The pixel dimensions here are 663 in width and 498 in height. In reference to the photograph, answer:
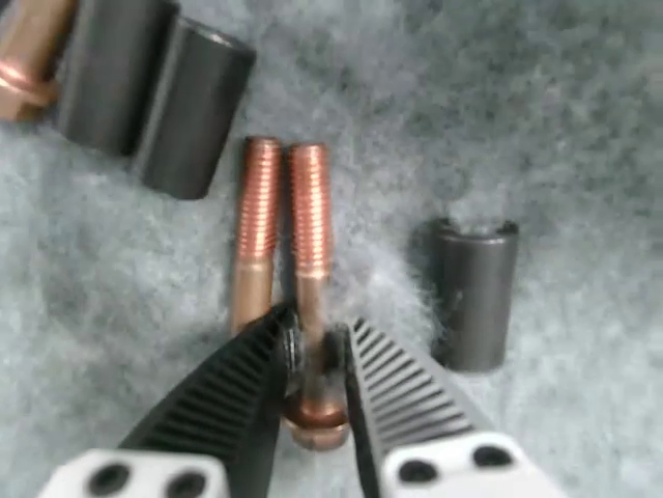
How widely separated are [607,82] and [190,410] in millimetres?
106

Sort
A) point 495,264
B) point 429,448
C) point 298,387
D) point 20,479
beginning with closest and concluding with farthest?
point 429,448, point 495,264, point 298,387, point 20,479

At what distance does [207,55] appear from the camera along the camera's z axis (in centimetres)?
8.9

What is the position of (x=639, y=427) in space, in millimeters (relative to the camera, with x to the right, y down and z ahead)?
(80, 46, 121)

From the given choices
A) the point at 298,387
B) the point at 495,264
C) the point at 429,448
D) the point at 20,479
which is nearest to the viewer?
the point at 429,448

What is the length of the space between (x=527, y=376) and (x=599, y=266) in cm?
3.3

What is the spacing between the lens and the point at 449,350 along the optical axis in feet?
0.368

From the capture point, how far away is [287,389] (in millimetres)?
120

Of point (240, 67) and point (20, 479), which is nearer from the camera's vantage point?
point (240, 67)

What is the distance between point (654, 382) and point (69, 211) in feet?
0.501

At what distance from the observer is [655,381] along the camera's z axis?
0.116 m

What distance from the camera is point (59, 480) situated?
0.070m

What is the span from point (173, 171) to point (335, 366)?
0.060m

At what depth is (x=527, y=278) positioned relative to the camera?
111 mm

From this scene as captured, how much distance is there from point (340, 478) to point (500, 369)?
0.057m

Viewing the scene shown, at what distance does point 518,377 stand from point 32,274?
0.131 metres

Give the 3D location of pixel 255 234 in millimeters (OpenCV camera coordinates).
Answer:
(-18, -4, 111)

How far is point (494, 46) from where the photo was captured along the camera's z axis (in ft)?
0.312

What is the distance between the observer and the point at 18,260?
126 mm

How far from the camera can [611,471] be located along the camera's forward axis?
0.127m

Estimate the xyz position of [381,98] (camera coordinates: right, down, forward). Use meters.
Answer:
(0.011, -0.033, 0.101)

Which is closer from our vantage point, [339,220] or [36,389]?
[339,220]

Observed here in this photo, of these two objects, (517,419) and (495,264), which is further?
(517,419)
